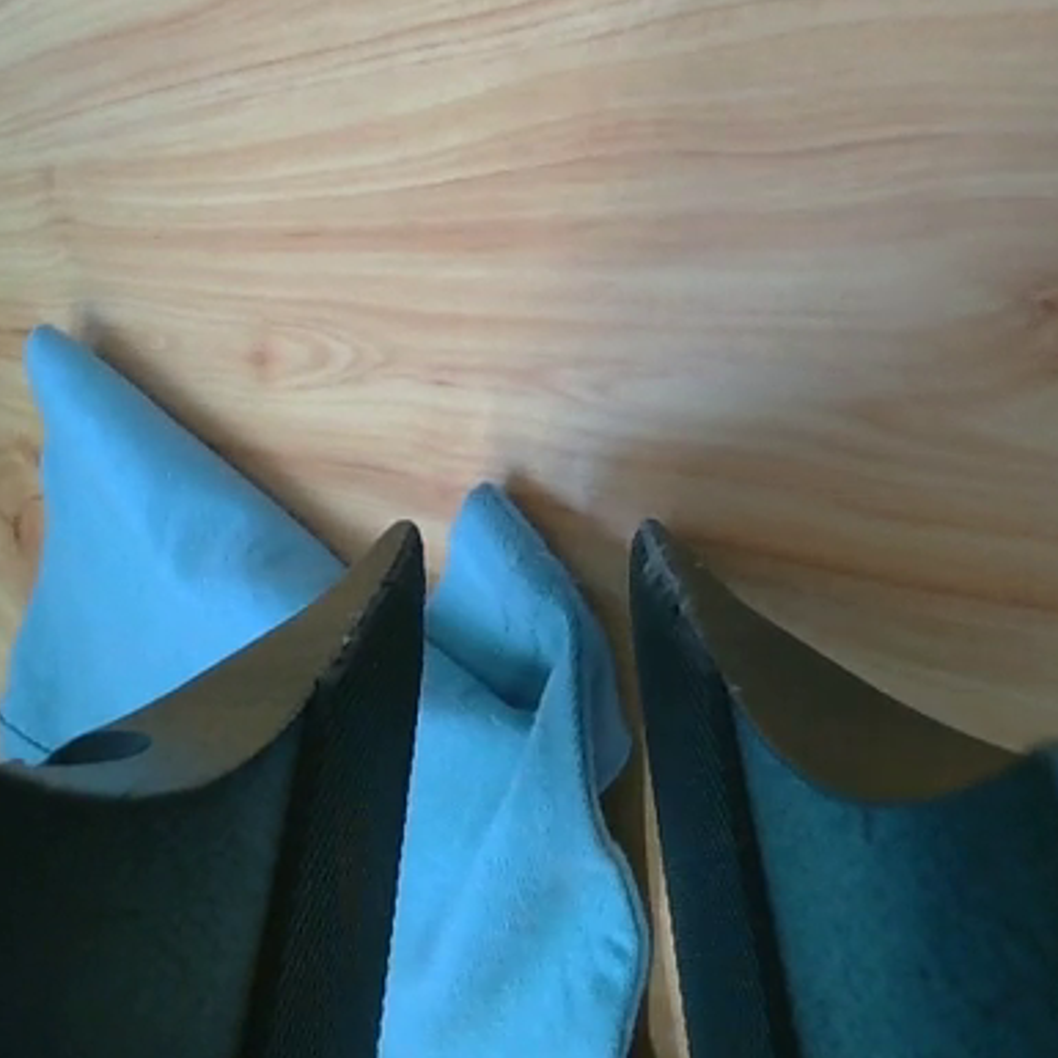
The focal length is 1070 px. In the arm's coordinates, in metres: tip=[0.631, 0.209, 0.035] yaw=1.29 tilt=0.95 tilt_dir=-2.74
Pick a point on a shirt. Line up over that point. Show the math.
Shirt: pixel (496, 655)
Spot straight below the gripper: (587, 527)
Gap right in the image: about -0.014 m
Gap up in the image: about -0.023 m
Image right, in the arm's axes = (cos(yaw), sin(yaw)) = (cos(1.29), sin(1.29)) = (0.277, 0.961)
Image up, in the arm's axes = (-sin(yaw), cos(yaw)) = (-0.961, 0.277)
Move = gap right * image right + gap up * image up = -0.014 * (0.277, 0.961) + (-0.023) * (-0.961, 0.277) = (0.018, -0.020) m
Target = tip + move = (0.631, 0.209) + (0.018, -0.020) = (0.649, 0.189) m
Length of the move = sqrt(0.018^2 + (-0.020)^2) = 0.027 m
Already lined up (within 0.02 m)? 0.027 >= 0.02, so no
